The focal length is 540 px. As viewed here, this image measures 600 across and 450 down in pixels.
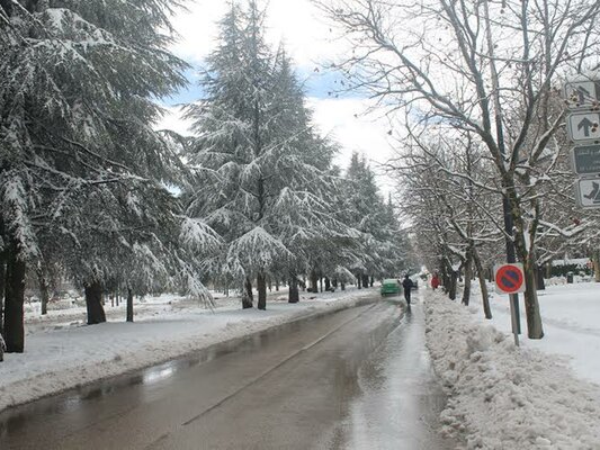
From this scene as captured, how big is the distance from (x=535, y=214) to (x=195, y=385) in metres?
7.50

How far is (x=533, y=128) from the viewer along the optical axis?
17227mm

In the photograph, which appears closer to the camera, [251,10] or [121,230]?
[121,230]

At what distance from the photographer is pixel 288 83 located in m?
30.9

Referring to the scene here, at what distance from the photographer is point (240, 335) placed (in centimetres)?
1821

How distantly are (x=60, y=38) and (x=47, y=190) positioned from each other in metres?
3.57

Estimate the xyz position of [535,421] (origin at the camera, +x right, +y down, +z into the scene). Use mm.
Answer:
(2245, 1875, 5183)

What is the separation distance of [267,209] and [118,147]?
1402 cm

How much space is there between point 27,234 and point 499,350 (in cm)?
881

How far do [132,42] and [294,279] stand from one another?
61.9 feet

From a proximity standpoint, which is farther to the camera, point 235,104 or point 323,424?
point 235,104

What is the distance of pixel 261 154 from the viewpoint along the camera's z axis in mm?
26621

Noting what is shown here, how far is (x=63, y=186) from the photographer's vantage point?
39.0ft

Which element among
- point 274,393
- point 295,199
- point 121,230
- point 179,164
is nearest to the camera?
point 274,393

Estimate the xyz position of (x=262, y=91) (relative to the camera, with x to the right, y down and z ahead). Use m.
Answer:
(-1.94, -6.95, 28.14)

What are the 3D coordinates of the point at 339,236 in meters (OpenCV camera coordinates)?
(2.13, 0.64, 29.25)

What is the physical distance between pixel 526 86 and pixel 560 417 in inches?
271

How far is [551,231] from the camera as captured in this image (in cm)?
1483

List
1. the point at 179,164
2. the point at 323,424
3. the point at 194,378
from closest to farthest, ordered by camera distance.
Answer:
the point at 323,424 → the point at 194,378 → the point at 179,164

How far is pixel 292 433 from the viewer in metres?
6.35

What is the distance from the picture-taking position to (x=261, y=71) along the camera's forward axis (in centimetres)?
2860

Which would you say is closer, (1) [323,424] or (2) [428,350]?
(1) [323,424]

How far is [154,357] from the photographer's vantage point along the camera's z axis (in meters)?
13.1
